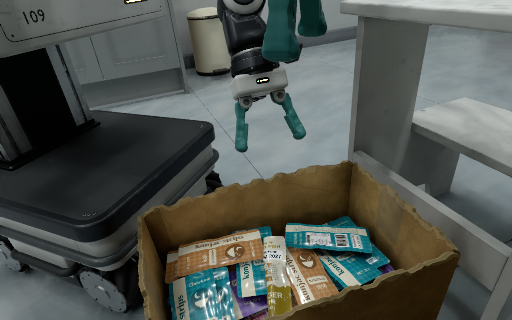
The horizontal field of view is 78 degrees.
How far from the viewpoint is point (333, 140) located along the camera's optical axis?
3.819 feet

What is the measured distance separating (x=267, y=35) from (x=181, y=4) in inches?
84.78

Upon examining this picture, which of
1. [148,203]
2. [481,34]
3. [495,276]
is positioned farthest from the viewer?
[481,34]

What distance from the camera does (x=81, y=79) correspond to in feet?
5.048

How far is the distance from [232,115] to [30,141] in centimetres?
87.3

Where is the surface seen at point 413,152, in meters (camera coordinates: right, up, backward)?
(0.362, 0.017, -0.728)

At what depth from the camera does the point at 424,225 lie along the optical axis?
1.323ft

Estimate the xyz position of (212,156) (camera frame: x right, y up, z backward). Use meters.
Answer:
(-0.109, 0.009, -0.791)

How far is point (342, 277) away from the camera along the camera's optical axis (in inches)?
17.42

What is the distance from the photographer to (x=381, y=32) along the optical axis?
1.801 ft

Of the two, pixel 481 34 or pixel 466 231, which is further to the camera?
pixel 481 34

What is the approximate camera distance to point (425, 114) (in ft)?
2.324

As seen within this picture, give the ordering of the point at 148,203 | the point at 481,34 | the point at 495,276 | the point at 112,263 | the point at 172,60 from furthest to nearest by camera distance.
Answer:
1. the point at 481,34
2. the point at 172,60
3. the point at 148,203
4. the point at 112,263
5. the point at 495,276

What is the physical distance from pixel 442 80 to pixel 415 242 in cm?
149.5

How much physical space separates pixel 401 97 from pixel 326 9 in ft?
7.009

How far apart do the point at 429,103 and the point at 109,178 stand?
1.328 metres

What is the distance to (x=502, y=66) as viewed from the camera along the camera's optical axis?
173.1cm

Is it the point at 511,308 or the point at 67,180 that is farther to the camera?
the point at 67,180

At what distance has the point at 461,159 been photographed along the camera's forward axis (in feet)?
3.243

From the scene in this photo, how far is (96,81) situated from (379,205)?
1.527 meters

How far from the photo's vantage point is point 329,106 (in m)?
1.446

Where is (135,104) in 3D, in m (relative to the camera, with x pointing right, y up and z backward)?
(-0.644, 0.297, -1.693)

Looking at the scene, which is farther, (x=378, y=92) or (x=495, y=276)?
(x=378, y=92)
